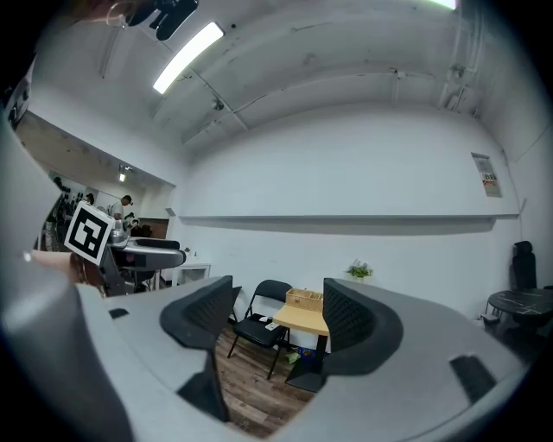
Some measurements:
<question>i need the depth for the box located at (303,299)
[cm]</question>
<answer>81.8</answer>
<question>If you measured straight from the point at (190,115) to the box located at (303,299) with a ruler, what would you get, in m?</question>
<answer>3.309</answer>
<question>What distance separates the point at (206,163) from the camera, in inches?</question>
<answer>94.1</answer>
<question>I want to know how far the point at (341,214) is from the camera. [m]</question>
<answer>1.075</answer>
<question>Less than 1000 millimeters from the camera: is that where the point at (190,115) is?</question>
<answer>no</answer>
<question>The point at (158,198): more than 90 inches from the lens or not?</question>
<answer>yes</answer>
